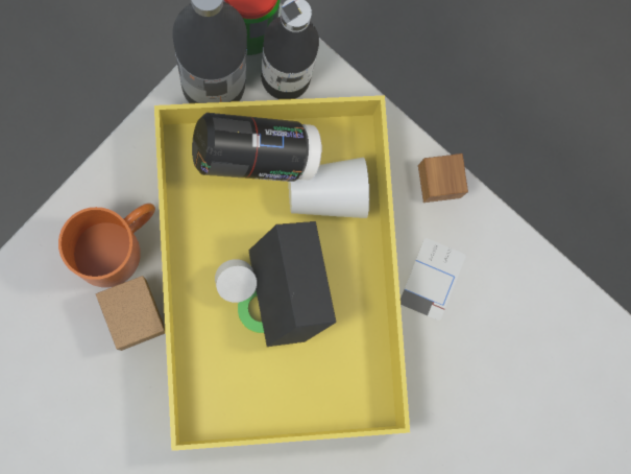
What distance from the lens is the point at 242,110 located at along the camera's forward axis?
1262 mm

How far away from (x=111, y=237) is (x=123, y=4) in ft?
3.00

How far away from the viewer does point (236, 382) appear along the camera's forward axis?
1273 millimetres

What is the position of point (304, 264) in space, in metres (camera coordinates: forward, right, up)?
(1.187, -0.012, -0.030)

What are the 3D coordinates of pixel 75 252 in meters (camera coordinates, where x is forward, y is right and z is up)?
(1.279, -0.276, -0.017)

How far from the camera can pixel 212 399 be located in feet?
4.16

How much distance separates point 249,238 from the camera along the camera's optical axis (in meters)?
1.30

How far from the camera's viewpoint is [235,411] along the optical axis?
126.9 centimetres

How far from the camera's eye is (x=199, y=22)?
1061 millimetres

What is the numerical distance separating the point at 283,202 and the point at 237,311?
14.0 centimetres

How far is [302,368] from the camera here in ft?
4.20

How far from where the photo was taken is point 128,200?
4.250 feet

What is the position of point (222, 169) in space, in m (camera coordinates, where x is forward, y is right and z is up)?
(1.175, -0.098, 0.071)

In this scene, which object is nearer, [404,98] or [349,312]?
[349,312]

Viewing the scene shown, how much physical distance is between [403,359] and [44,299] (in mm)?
417

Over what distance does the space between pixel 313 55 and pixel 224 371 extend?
374mm

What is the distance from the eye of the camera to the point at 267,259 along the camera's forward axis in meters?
1.22

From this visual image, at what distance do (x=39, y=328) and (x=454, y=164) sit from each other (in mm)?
513

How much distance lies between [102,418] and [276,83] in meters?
0.43
